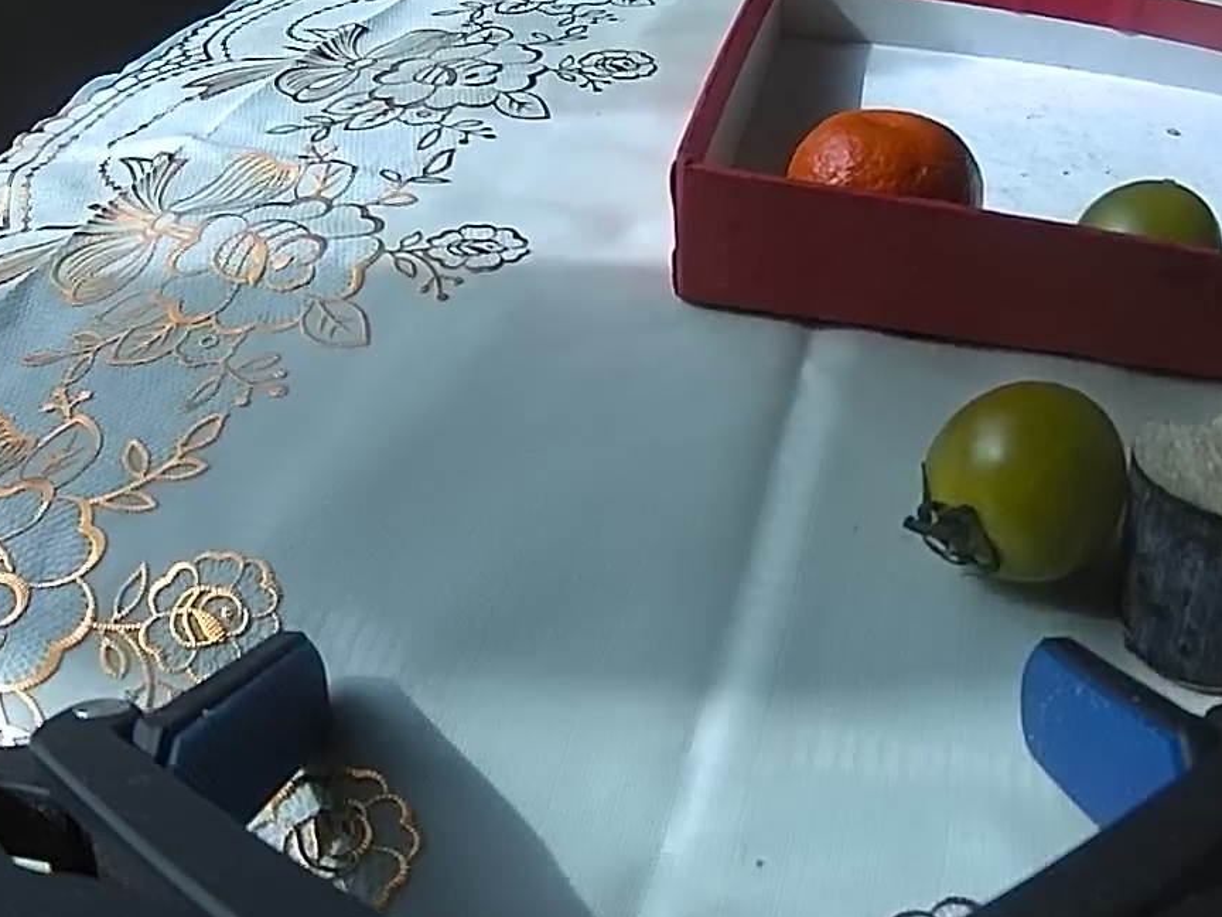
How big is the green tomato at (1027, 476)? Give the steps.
Real span ≈ 3.1 cm
Edges: (997, 576), (1056, 384)
Apparent span = √((1056 - 997)² + (576 - 384)²) = 201 px
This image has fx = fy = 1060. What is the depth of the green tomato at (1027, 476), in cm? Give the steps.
Depth = focal length · real span / apparent span = 1060 · 3.1 / 201 = 16.3 cm
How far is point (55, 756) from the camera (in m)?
0.082
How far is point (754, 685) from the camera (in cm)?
15.2
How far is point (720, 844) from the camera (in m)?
0.131
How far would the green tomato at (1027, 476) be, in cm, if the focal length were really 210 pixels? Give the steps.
Depth = focal length · real span / apparent span = 210 · 3.1 / 201 = 3.2 cm
